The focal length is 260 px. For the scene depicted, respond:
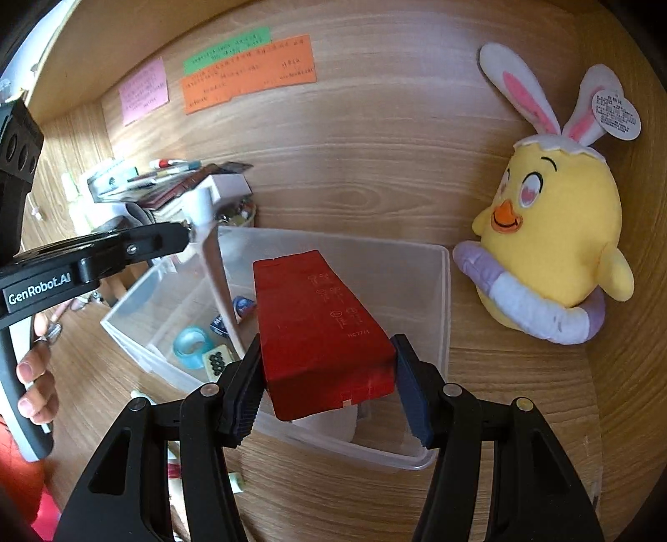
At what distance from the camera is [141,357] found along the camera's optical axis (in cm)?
19.0

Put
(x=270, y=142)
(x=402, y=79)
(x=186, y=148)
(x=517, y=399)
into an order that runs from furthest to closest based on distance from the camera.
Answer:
1. (x=186, y=148)
2. (x=270, y=142)
3. (x=402, y=79)
4. (x=517, y=399)

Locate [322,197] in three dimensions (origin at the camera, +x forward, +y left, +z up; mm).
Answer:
(324, 9, 103)

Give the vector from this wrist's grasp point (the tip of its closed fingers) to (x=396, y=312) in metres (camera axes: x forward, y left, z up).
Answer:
(0.111, -0.063, 0.003)

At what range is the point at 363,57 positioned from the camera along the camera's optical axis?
0.647 feet

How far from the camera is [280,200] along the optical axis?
343 mm

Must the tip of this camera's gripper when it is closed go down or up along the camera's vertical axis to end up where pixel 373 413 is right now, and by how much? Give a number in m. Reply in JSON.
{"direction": "down", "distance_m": 0.064}

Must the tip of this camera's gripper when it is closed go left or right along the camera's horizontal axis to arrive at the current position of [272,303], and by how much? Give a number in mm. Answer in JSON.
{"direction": "left", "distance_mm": 31}

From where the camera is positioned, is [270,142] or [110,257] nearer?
[110,257]

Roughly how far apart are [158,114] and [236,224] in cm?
25.9

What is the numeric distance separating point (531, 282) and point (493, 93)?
0.658 feet

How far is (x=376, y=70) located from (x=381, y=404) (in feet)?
1.031

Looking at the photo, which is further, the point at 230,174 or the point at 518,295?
the point at 230,174

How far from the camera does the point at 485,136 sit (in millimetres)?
211

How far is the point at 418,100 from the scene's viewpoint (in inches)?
8.41

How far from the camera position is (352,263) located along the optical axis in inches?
8.97

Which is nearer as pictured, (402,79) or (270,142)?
(402,79)

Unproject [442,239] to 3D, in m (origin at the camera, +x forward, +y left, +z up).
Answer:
(0.309, -0.147, 0.049)

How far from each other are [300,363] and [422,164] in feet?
0.844

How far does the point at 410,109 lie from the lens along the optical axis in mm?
223

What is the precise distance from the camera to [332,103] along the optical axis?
24.3 cm

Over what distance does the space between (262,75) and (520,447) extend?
37.1cm

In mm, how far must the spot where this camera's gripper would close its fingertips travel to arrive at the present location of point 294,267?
64

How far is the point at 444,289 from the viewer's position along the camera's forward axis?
0.156m

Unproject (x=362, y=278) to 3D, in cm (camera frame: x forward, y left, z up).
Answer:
(23.6, -3.0, -0.1)

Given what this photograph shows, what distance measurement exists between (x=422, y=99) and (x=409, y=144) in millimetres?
56

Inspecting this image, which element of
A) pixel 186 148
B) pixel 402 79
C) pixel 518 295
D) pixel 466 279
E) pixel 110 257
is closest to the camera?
pixel 110 257
